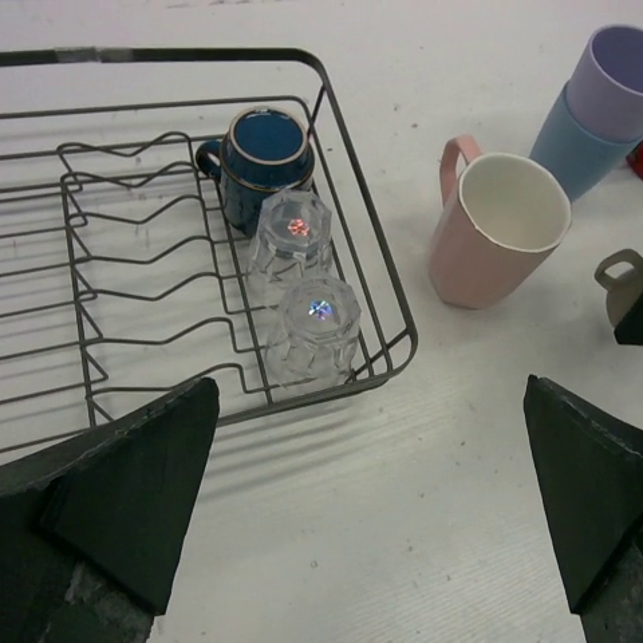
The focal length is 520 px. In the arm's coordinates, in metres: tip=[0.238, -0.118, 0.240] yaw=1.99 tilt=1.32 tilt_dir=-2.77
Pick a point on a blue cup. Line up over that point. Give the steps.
Blue cup: at (264, 150)
Where the gripper would land: (313, 514)
Error right in the picture ≈ -0.054 m
Error up in the picture ≈ 0.208 m
Picture right, in the arm's axes = (cos(yaw), sin(yaw)) = (cos(1.99), sin(1.99)) = (-0.407, 0.913)
Picture up, in the arm's axes = (-sin(yaw), cos(yaw)) = (-0.913, -0.407)
Move = error right * picture right + error up * picture up = -0.054 * (-0.407, 0.913) + 0.208 * (-0.913, -0.407) = (-0.168, -0.134) m
Target = tip + move = (0.238, -0.118) + (-0.168, -0.134) = (0.070, -0.252) m
Distance to move = sqrt((-0.168)^2 + (-0.134)^2) = 0.215 m
Already lined up (within 0.02 m)? 0.215 >= 0.02, so no
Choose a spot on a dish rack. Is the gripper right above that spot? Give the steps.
Dish rack: at (133, 56)
Where the gripper would land: (313, 514)
Error right in the picture ≈ -0.144 m
Error up in the picture ≈ 0.261 m
Picture right, in the arm's axes = (cos(yaw), sin(yaw)) = (cos(1.99), sin(1.99)) = (-0.407, 0.913)
Picture up, in the arm's axes = (-sin(yaw), cos(yaw)) = (-0.913, -0.407)
Move = error right * picture right + error up * picture up = -0.144 * (-0.407, 0.913) + 0.261 * (-0.913, -0.407) = (-0.180, -0.238) m
Target = tip + move = (0.238, -0.118) + (-0.180, -0.238) = (0.058, -0.356) m
Distance to move = sqrt((-0.180)^2 + (-0.238)^2) = 0.298 m
Lined up (within 0.02 m)? 0.298 >= 0.02, so no
